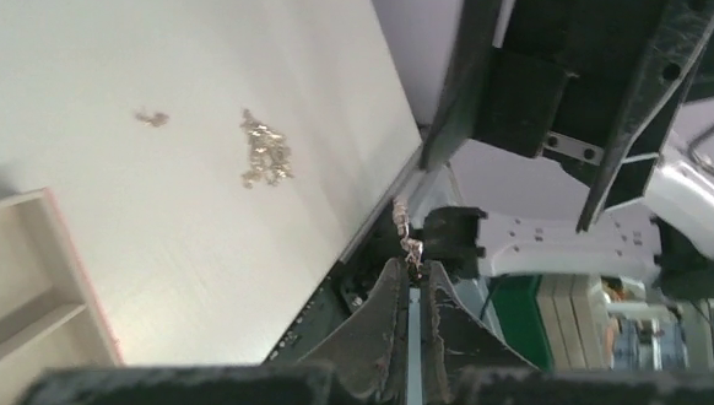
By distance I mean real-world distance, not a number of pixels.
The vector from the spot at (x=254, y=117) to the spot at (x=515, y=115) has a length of 12.9in.
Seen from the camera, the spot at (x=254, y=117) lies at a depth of 21.1in.
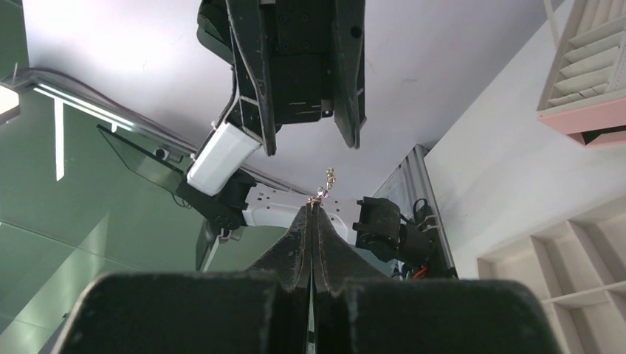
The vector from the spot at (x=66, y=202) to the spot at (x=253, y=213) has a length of 48.2in.
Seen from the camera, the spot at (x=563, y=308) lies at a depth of 12.1in.
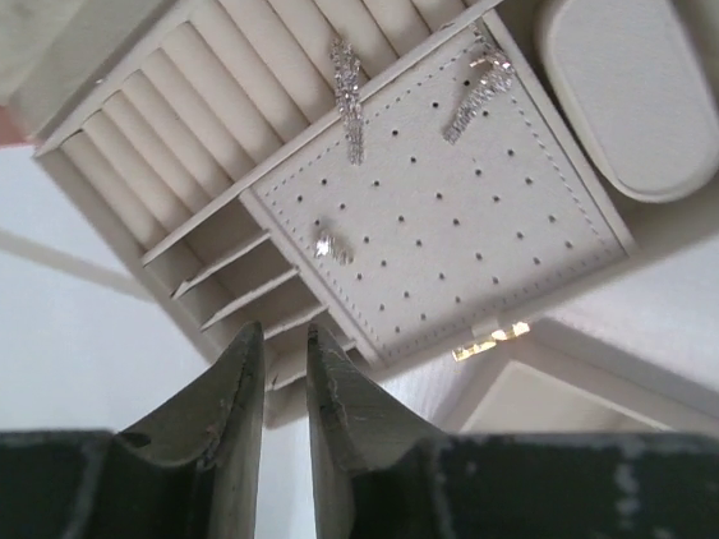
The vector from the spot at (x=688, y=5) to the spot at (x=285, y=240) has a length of 6.0in.
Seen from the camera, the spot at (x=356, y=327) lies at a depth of 9.4in.
